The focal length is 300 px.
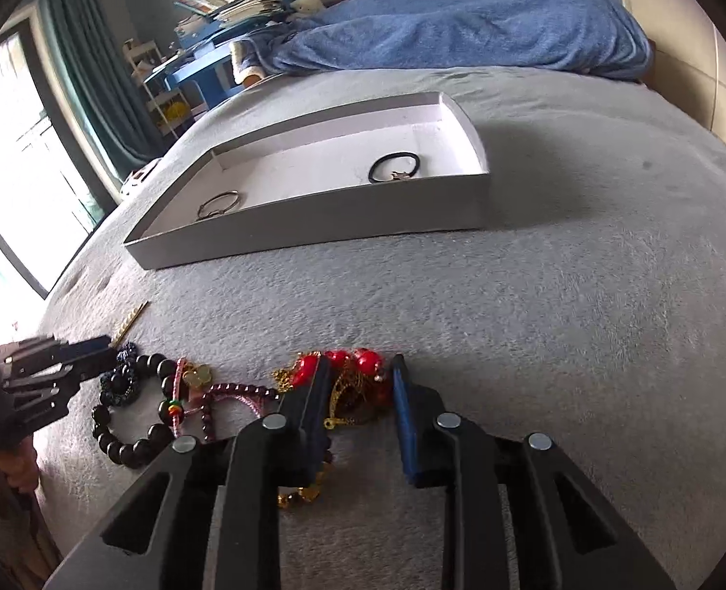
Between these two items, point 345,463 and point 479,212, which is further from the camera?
point 479,212

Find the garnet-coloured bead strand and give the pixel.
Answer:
(237, 393)

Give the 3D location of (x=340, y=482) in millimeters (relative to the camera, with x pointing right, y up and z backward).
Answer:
(-8, -70, -96)

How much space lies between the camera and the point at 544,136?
0.775 ft

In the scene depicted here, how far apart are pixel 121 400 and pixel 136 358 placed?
34 mm

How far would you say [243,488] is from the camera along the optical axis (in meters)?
0.051

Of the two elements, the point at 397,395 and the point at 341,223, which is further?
the point at 341,223

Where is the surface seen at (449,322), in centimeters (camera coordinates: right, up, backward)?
(3.9, -1.3, -13.1)

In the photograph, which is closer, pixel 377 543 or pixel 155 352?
pixel 377 543

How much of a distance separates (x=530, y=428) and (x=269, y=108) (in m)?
0.716

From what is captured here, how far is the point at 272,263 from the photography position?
0.613 ft

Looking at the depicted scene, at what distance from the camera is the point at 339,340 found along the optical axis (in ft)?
0.454

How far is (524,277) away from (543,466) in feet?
0.342

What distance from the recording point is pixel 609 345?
10.1 centimetres

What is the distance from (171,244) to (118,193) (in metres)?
2.022

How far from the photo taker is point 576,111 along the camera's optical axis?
28.2 centimetres

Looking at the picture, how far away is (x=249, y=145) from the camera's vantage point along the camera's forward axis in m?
0.315

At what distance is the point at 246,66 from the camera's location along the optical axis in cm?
73.9
